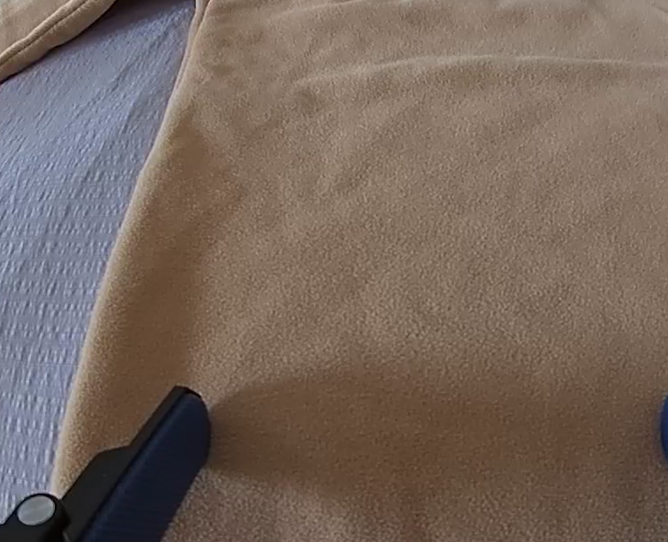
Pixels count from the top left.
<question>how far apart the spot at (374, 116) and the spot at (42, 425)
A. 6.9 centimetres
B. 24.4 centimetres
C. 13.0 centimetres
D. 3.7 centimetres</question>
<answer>C</answer>
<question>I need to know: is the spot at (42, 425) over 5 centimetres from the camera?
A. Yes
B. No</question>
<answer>A</answer>
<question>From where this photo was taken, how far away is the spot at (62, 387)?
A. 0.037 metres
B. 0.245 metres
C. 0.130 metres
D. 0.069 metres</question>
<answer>C</answer>
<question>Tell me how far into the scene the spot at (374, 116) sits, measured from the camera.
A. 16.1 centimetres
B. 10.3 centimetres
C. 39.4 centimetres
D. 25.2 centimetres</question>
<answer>A</answer>
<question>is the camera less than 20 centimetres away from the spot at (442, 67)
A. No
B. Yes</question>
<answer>B</answer>
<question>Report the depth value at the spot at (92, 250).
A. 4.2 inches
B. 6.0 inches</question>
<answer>B</answer>
